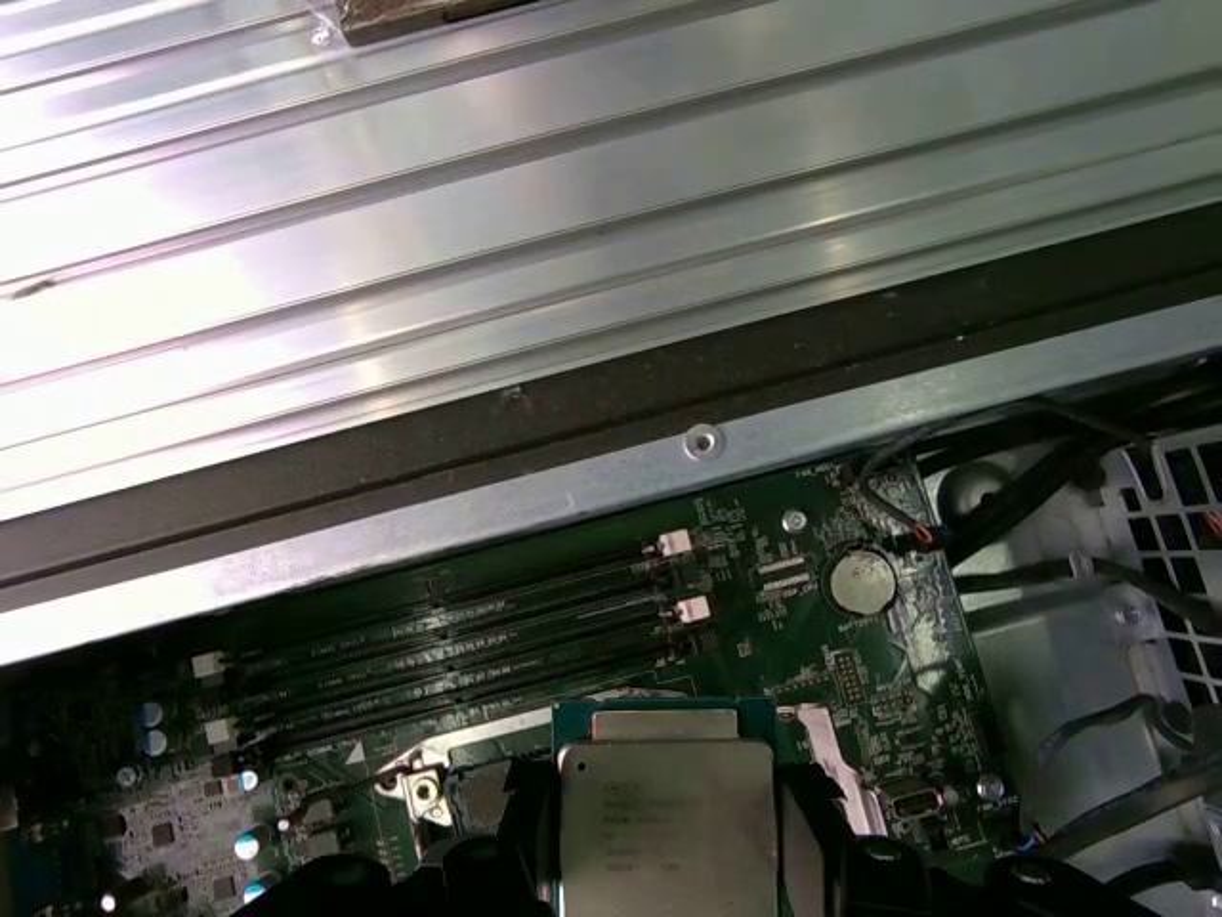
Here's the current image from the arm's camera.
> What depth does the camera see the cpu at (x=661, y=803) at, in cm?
14.8 cm
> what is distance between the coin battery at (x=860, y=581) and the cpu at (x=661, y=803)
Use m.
0.115 m
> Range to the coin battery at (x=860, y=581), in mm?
235 mm
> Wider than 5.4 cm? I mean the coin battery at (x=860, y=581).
no
